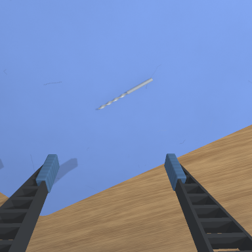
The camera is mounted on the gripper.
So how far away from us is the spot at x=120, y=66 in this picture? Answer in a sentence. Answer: I'd say 150 mm.
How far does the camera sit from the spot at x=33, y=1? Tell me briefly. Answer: Around 122 mm.
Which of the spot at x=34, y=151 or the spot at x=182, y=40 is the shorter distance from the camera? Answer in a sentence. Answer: It's the spot at x=182, y=40.
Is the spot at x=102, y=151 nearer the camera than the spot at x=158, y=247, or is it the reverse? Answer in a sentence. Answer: The spot at x=102, y=151 is nearer.
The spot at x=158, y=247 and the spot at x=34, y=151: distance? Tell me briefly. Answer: Roughly 298 mm.
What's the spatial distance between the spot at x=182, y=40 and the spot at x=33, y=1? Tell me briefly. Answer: ~119 mm
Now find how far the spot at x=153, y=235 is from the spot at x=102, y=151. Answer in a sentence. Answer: My estimate is 212 mm.
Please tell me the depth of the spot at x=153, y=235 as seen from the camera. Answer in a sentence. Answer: I'd say 305 mm.
